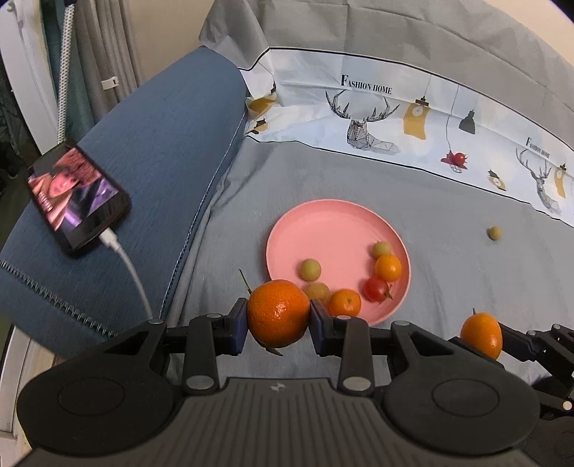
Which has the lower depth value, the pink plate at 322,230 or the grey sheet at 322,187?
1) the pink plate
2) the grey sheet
1
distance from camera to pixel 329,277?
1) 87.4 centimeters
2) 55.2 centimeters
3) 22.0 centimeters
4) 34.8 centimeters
4
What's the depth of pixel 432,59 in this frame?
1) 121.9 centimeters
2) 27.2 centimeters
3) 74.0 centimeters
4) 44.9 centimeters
4
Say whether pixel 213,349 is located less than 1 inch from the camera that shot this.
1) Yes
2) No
2
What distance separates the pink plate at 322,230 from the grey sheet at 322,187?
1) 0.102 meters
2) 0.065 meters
1
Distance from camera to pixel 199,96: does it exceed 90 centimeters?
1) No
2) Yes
1
